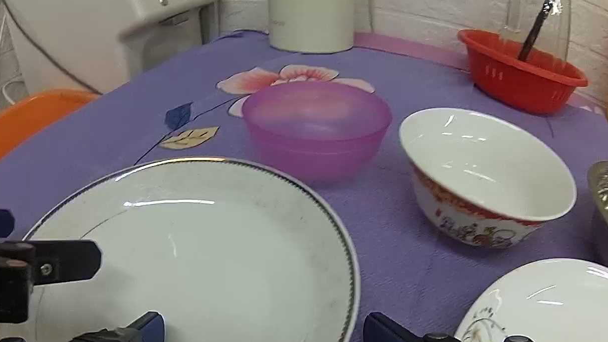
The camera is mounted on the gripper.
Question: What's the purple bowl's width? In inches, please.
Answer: 3.2 in

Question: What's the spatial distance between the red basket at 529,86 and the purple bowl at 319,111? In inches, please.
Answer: 10.3 in

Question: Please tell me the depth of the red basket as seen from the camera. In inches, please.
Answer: 12.3 in

